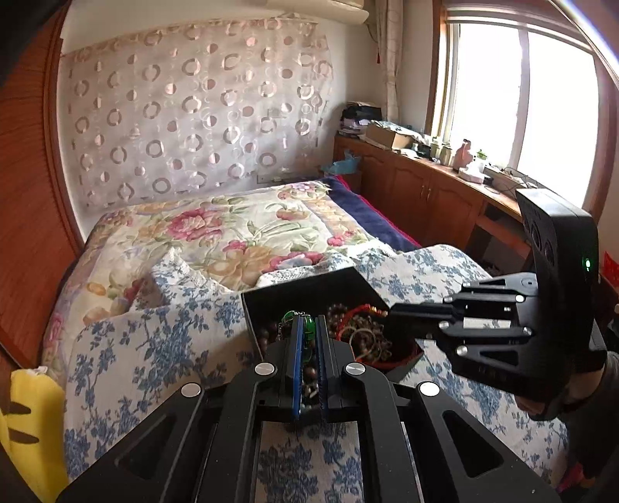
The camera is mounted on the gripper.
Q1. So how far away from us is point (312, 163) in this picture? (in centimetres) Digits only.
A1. 208.9

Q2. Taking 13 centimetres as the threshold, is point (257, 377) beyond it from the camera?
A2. no

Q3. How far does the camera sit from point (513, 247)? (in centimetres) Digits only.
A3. 89.9

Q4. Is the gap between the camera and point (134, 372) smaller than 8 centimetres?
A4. no

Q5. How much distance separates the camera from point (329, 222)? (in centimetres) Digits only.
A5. 106.9

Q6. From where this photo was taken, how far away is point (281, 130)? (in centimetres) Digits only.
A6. 180.0

